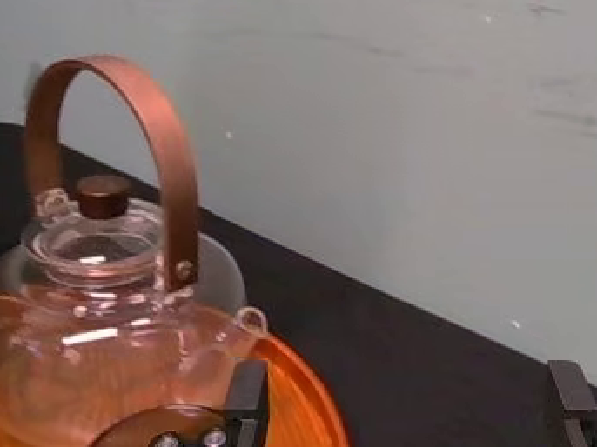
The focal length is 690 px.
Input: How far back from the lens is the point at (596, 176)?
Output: approximately 38.5 centimetres
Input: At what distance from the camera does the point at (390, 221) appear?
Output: approximately 50.7 centimetres
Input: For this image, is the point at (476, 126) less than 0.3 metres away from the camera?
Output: nope
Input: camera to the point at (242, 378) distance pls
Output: approximately 17.7 centimetres
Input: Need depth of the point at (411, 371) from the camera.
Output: approximately 42.3 centimetres
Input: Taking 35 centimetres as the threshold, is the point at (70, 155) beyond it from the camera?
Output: yep
